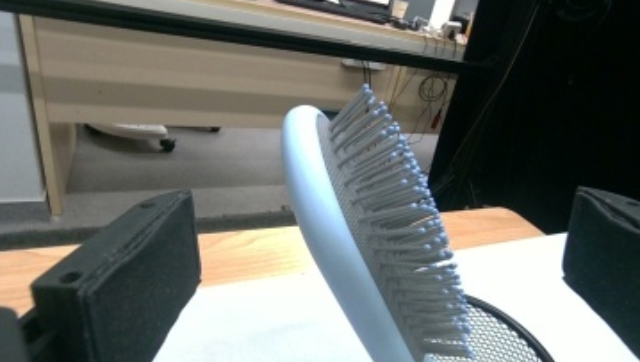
shallower of the brush at (368, 241) and pixel (528, 280):
The brush at (368, 241).
shallower of pixel (278, 84) and pixel (157, 182):
Pixel (278, 84).
shallower of pixel (323, 209) and pixel (484, 148):
Pixel (323, 209).
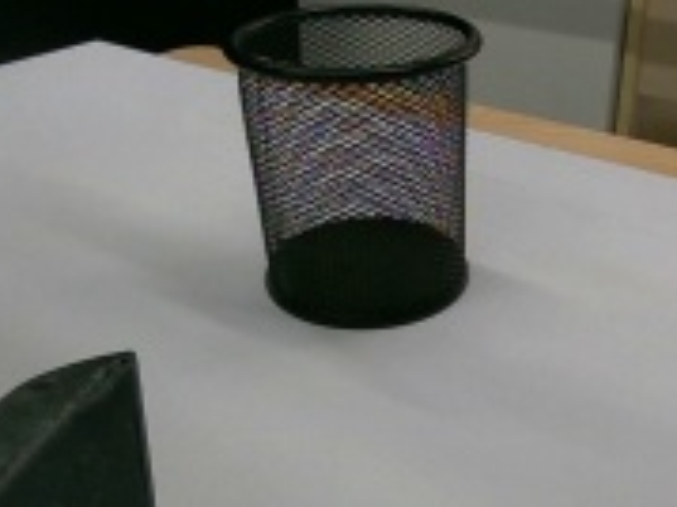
shallower of pixel (190, 54) and pixel (247, 100):
Pixel (247, 100).
shallower of pixel (637, 9) and pixel (160, 395):
Pixel (160, 395).
